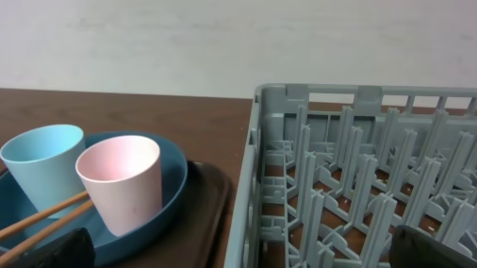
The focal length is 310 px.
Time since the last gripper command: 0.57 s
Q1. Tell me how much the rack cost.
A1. Can't tell from the photo.

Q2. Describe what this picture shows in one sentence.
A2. A grey plastic dish rack stands on a dark wooden surface next to a blue bowl holding two cups and a pair of wooden sticks, with a pale wall behind.

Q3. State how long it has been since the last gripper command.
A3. It has been 0.57 s since the last gripper command.

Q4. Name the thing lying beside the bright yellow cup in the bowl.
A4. There is no bright yellow cup in the bowl; the cups there are light blue and pink.

Q5. How far away is the chopsticks at column 12, row 232 from the hand's fingertips? Reply in plain English.
A5. approx 24.4 centimeters

